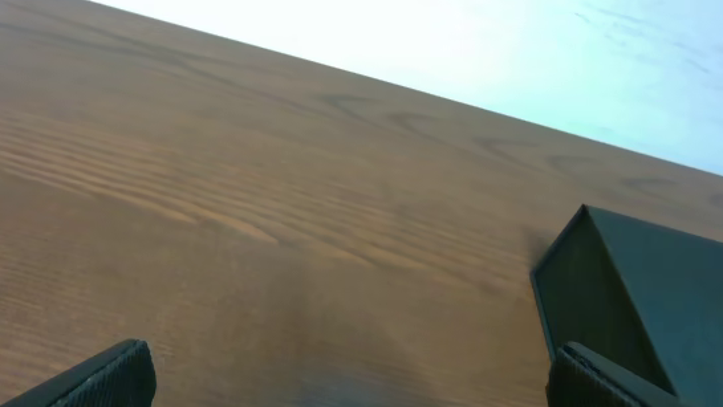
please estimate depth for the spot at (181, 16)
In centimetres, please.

Approximately 57.1 centimetres

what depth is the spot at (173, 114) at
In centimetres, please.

Approximately 41.2 centimetres

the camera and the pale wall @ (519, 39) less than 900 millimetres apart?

Yes

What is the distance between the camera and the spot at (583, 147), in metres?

Approximately 0.606 metres

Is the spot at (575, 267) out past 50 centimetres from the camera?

No

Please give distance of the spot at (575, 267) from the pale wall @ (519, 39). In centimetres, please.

Approximately 38.4 centimetres

